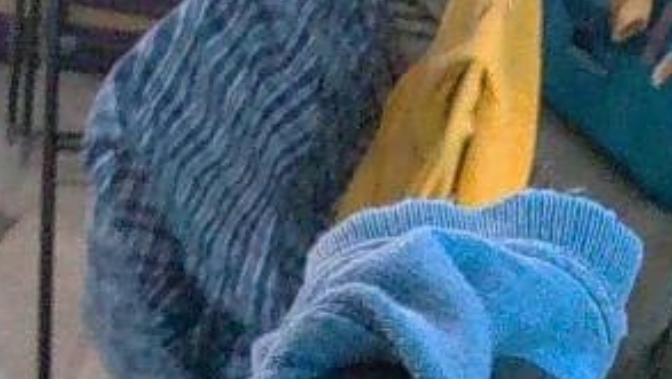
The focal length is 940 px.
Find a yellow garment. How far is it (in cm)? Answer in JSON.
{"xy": [455, 136], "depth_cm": 60.6}
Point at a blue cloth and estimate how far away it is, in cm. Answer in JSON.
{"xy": [230, 125], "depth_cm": 58.2}
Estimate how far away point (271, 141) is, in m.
0.614
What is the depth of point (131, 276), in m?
0.582
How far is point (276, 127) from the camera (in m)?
0.612
